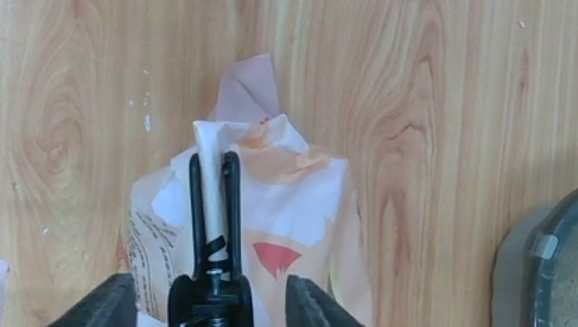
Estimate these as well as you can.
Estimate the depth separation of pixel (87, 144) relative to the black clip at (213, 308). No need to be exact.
That's about 154 mm.
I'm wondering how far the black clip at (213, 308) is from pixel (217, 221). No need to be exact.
Around 26 mm.
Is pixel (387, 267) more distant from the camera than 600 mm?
No
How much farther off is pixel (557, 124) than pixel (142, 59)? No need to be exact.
87 mm more distance.
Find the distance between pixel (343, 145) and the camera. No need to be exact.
Its depth is about 356 mm.
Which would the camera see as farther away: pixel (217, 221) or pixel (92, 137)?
Pixel (92, 137), it's more distant.
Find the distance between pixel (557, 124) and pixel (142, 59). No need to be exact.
Close to 264 mm.
